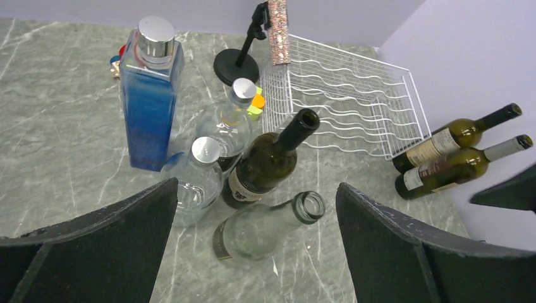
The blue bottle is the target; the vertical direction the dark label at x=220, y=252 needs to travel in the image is up.
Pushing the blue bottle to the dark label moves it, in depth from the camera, farther
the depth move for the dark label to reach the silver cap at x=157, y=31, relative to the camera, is closer
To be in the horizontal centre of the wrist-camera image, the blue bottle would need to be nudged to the right.
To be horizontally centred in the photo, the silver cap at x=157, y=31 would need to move right.
